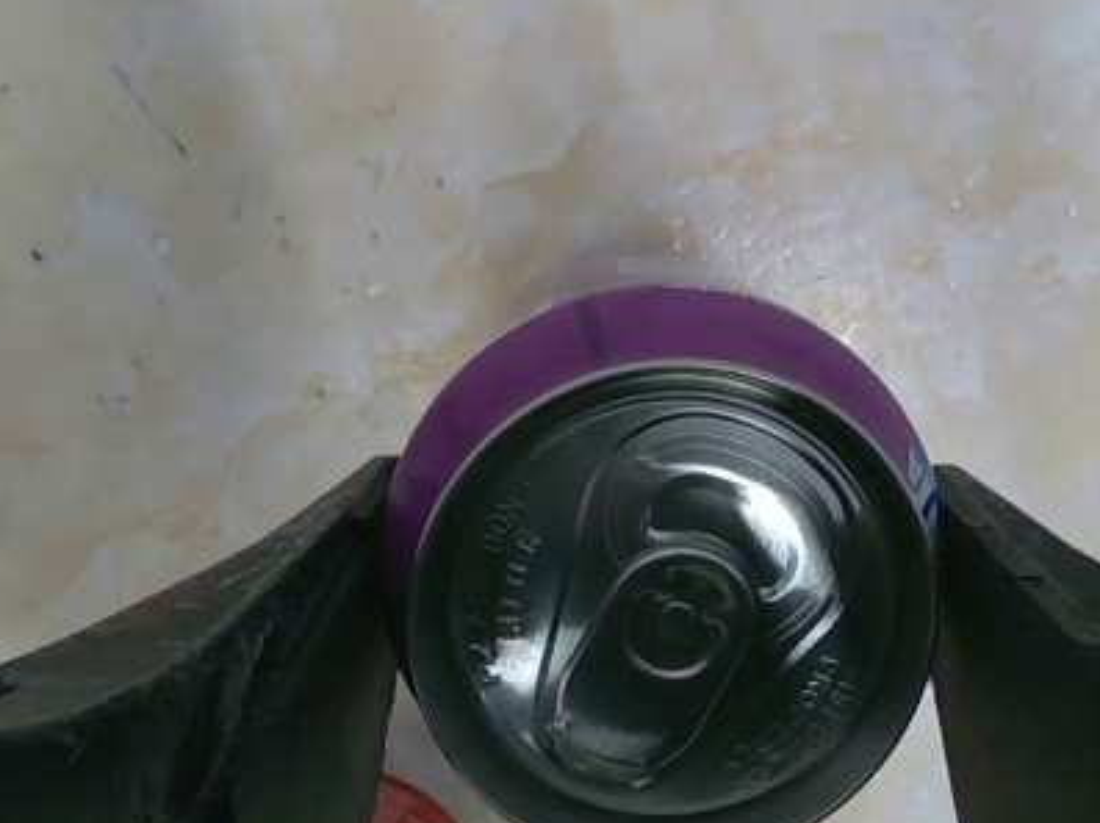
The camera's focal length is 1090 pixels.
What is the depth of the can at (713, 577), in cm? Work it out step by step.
True span ≈ 5.7 cm
Edge pixels: (389, 577), (935, 577)
Apparent span = 935 − 389 = 546 px
Distance = focal length × true span ÷ apparent span = 1090 × 5.7 ÷ 546 = 11.4 cm
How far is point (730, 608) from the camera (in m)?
0.109
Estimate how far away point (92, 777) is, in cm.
6.3
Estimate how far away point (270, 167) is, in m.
0.233
